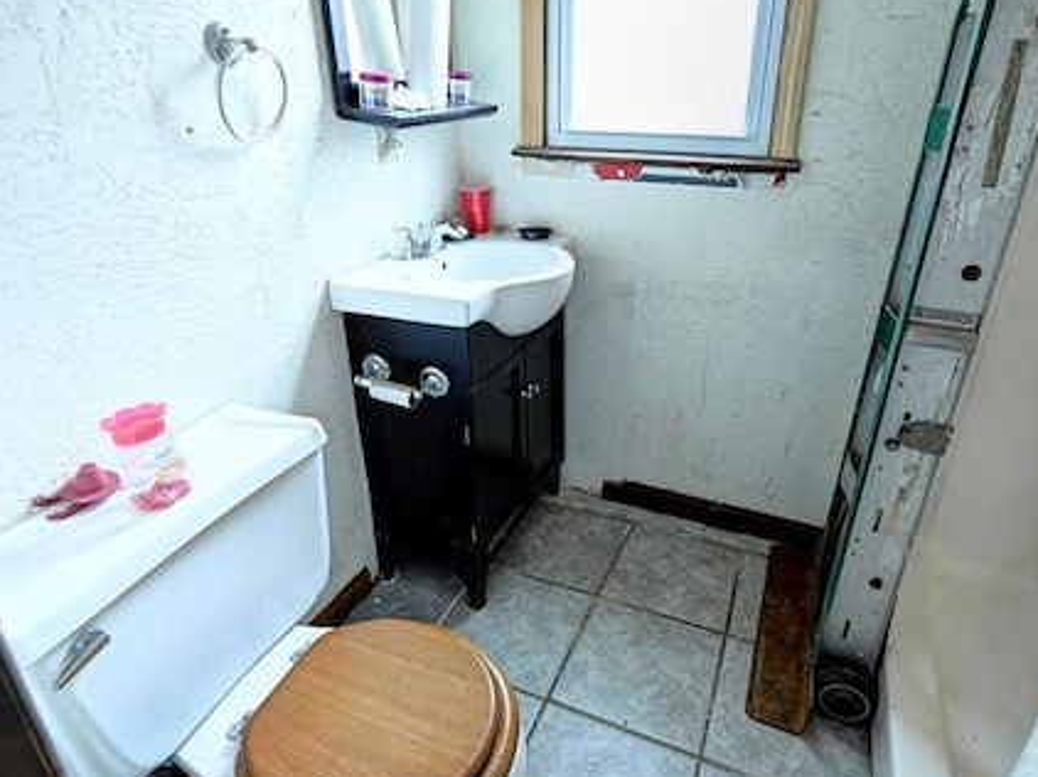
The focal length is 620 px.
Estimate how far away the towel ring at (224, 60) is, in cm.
106.7
